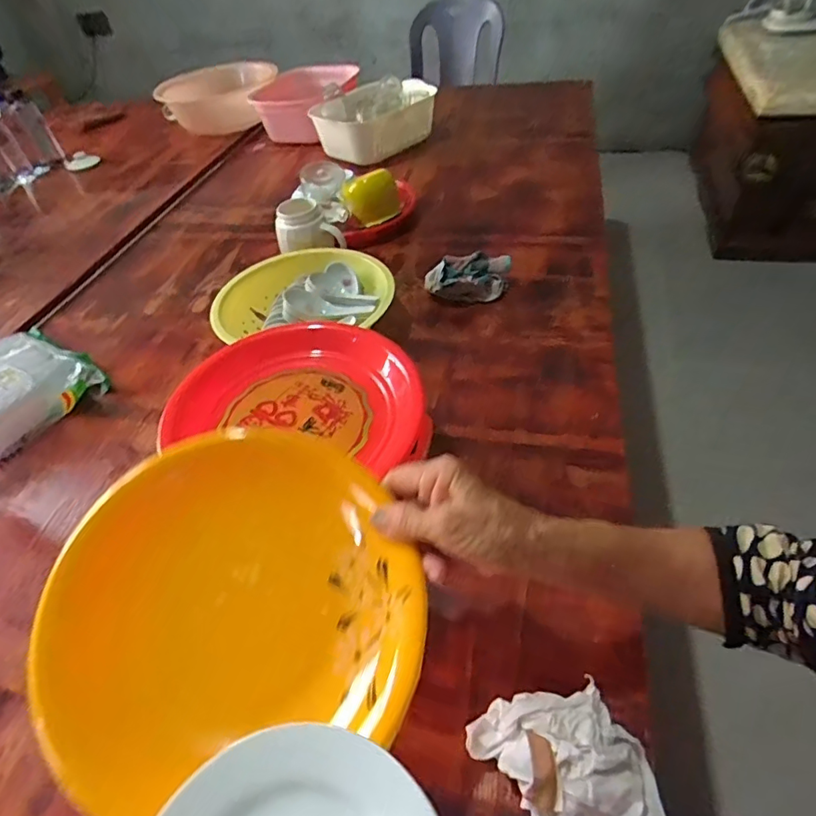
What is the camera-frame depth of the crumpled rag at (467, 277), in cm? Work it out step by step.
Edge pixels: (424, 277), (506, 277)
Real size across the view ≈ 12.4 cm
Size in pixels = 506 - 424 = 82 px
Focal length ≈ 530 px
Depth = focal length · real size / size in pixels = 530 · 12.4 / 82 = 80.1 cm
